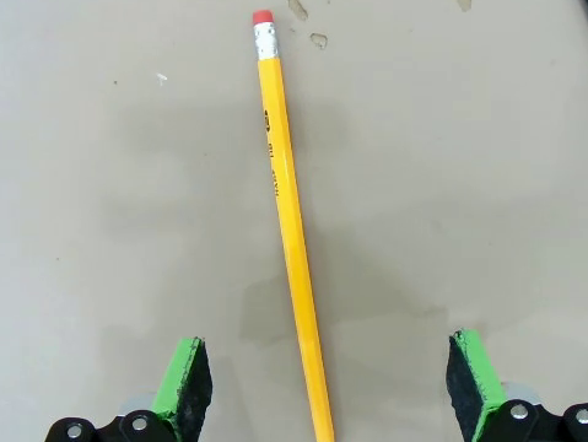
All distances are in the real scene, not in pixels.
| Euclidean the spot at (x=346, y=219)–the spot at (x=335, y=195) | 0.9 centimetres |
| estimated depth of the spot at (x=449, y=220) | 15.3 centimetres |
| the yellow wooden pencil located at (x=287, y=220) range from camera | 15.2 centimetres |
| depth of the spot at (x=346, y=219) | 15.6 centimetres |
| depth at the spot at (x=371, y=362) | 16.6 centimetres |
| measured distance the yellow wooden pencil located at (x=287, y=220) to the spot at (x=371, y=362) | 6.6 centimetres |
| distance between the spot at (x=460, y=156) and the spot at (x=526, y=340) | 8.1 centimetres |
| distance camera to the spot at (x=460, y=156) | 14.9 centimetres |
